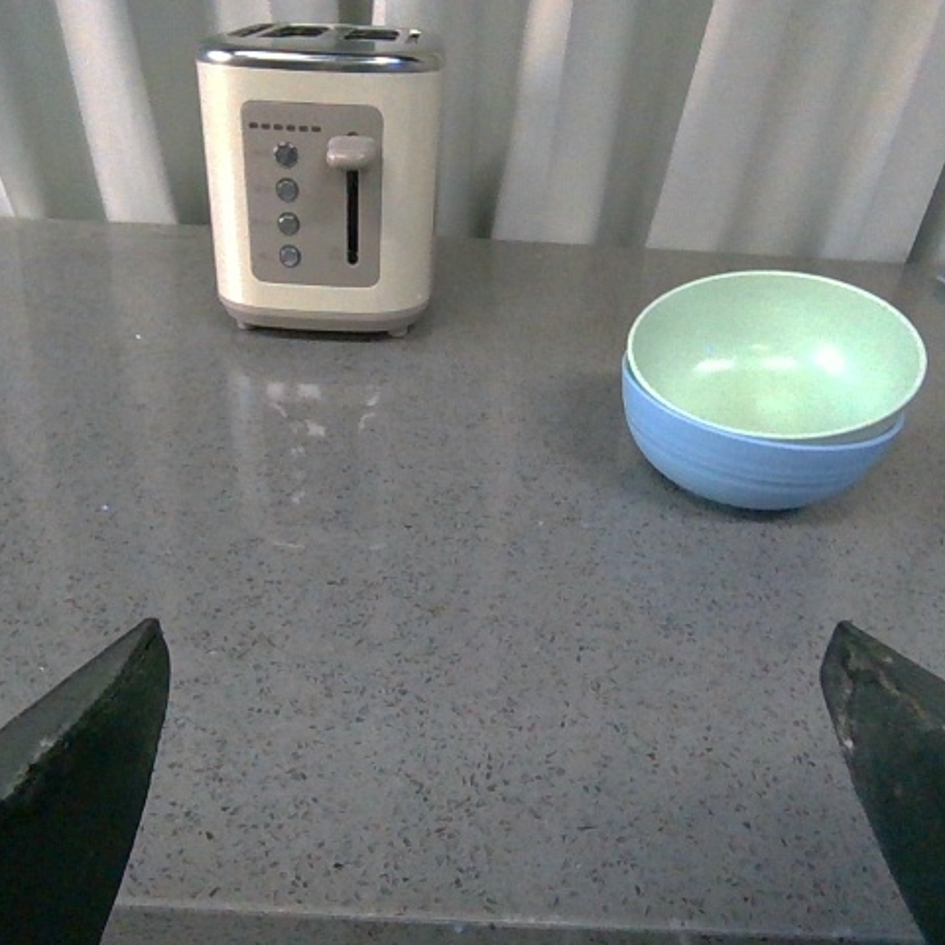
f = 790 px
Q1. The blue bowl near <727, 467>, relative to the gripper: left side or right side?
A1. right

Q2. Does the TCP fall short of the green bowl near <772, 355> after 0.6 m along its heading?
A2. nope

Q3. If the gripper were to line up with the green bowl near <772, 355>, would it shift left or right?
A3. right

Q4. Tell me the along-axis distance from the gripper's tips to the blue bowl near <727, 467>. I need it in m.
A4. 0.232

